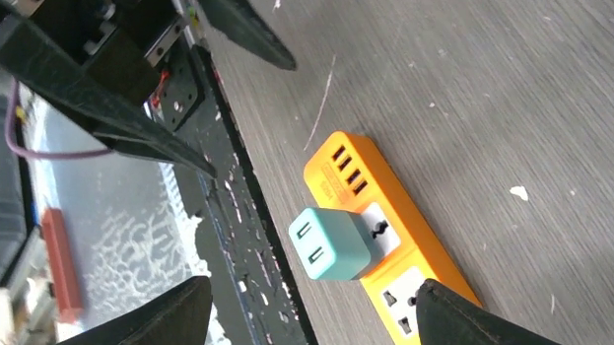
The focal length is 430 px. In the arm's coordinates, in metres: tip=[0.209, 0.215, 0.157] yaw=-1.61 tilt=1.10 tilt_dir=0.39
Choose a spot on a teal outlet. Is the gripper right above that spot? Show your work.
Teal outlet: pixel (328, 231)
Where the gripper would land: (467, 278)
Offset right in the picture ≈ -0.054 m
Offset up in the picture ≈ 0.028 m
Picture right, in the arm's axes = (cos(yaw), sin(yaw)) = (cos(-1.61), sin(-1.61)) = (-0.039, -0.999)
Picture up, in the arm's axes = (-sin(yaw), cos(yaw)) = (0.999, -0.039)
Move = offset right × picture right + offset up × picture up = -0.054 × (-0.039, -0.999) + 0.028 × (0.999, -0.039) = (0.030, 0.053) m
Goal = tip + move = (0.209, 0.215) + (0.030, 0.053) = (0.239, 0.268) m
Distance to move = √(0.030² + 0.053²) = 0.061 m
Lined up (within 0.02 m)? 0.061 ≥ 0.02, so no
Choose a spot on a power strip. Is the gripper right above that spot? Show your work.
Power strip: pixel (354, 185)
Where the gripper would land: (467, 278)
Offset right in the picture ≈ -0.063 m
Offset up in the picture ≈ 0.062 m
Picture right, in the arm's axes = (cos(yaw), sin(yaw)) = (cos(-1.61), sin(-1.61)) = (-0.039, -0.999)
Picture up, in the arm's axes = (-sin(yaw), cos(yaw)) = (0.999, -0.039)
Move = offset right × picture right + offset up × picture up = -0.063 × (-0.039, -0.999) + 0.062 × (0.999, -0.039) = (0.064, 0.061) m
Goal = tip + move = (0.209, 0.215) + (0.064, 0.061) = (0.273, 0.276) m
Distance to move = √(0.064² + 0.061²) = 0.088 m
Lined up (within 0.02 m)? 0.088 ≥ 0.02, so no
